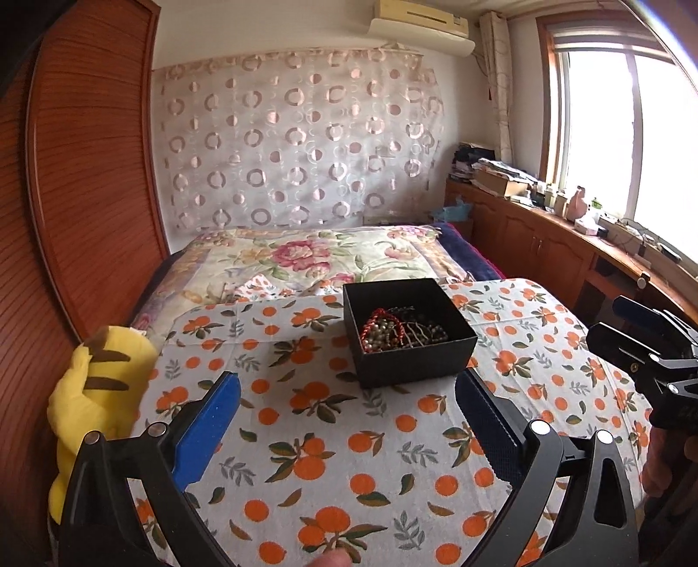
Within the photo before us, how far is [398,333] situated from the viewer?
0.318 meters

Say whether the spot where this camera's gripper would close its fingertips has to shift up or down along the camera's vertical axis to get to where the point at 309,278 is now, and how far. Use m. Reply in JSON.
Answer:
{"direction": "up", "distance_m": 0.108}

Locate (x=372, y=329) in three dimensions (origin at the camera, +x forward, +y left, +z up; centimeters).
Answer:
(32.9, -3.0, -4.0)

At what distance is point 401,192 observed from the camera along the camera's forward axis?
83.13 inches

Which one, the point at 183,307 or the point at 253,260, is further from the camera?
the point at 253,260

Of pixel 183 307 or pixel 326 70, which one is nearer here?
pixel 183 307

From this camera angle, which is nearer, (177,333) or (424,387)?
(424,387)

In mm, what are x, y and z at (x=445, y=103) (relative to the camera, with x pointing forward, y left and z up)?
(1732, -820, 1647)

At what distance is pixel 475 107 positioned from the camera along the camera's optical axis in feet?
5.768

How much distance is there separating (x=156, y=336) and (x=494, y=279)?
4.110 ft

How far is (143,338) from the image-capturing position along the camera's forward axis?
0.453 metres

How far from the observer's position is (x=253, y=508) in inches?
6.33

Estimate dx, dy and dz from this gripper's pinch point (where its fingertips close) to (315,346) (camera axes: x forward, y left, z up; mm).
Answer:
(199, 41, -28)

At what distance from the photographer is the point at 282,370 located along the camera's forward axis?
29.6 centimetres

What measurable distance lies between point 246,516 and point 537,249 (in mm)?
1725

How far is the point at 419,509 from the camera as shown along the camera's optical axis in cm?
16.4

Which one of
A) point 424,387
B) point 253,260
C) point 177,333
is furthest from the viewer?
point 253,260

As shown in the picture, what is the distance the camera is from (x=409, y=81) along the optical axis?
1.599 meters

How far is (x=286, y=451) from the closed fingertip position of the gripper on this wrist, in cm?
14.6

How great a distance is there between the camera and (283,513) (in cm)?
16.1

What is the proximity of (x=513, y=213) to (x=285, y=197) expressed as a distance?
1681 millimetres

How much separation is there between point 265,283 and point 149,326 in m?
0.443

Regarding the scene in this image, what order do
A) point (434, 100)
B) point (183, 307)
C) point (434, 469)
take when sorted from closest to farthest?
point (434, 469) < point (183, 307) < point (434, 100)

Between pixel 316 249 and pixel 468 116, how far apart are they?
192.8 centimetres

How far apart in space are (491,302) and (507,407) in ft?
1.274

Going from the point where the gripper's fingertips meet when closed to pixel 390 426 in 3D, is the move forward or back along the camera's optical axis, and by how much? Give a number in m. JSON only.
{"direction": "forward", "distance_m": 0.107}

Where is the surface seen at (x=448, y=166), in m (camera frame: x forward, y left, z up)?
(2.057, -0.880, 1.151)
